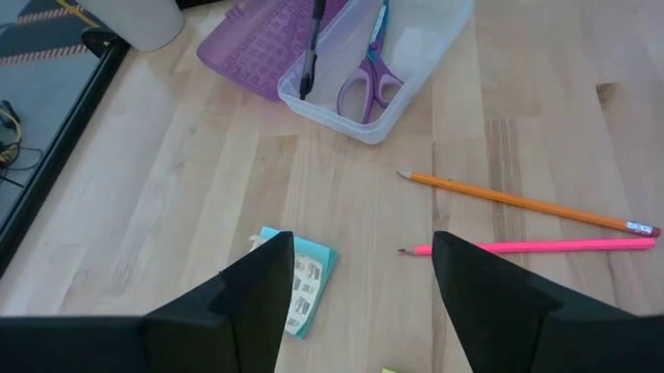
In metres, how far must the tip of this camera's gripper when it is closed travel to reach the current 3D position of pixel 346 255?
0.185

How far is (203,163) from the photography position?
0.390 meters

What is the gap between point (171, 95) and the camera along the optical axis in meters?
0.467

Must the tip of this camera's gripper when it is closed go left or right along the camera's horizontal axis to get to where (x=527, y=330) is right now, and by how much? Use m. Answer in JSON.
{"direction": "right", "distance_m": 0.026}

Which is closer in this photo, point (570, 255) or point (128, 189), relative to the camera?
point (570, 255)

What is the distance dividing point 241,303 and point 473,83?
33.8cm

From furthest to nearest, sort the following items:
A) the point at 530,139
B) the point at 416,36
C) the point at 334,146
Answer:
the point at 416,36, the point at 334,146, the point at 530,139

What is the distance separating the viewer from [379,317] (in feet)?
0.853

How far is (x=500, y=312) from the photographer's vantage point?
0.071 metres

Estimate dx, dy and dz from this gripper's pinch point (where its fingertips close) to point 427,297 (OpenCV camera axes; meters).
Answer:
(0.061, 0.064, 0.147)

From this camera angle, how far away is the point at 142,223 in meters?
0.374

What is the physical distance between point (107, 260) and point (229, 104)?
0.747 ft

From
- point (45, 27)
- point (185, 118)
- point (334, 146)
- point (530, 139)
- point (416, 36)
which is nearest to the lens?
point (530, 139)

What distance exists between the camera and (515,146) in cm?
29.2

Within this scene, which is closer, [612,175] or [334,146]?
[612,175]

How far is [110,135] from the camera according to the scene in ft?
1.525

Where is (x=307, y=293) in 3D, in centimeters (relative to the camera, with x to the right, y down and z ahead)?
(-2.2, 8.5, 27.5)

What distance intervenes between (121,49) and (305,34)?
0.338 metres

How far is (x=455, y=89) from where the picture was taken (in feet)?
1.106

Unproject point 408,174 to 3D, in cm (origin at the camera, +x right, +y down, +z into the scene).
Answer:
(6.7, -1.4, 30.6)

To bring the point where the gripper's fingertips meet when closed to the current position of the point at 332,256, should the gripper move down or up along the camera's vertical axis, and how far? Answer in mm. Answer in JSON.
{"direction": "down", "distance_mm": 38}

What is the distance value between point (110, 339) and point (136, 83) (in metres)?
0.573

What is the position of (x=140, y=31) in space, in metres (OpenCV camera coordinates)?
(-0.295, -0.240, 0.505)

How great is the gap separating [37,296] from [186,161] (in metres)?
0.217

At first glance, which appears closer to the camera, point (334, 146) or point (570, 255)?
point (570, 255)

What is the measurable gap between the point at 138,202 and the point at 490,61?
1.373 feet

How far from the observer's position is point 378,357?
9.75 inches
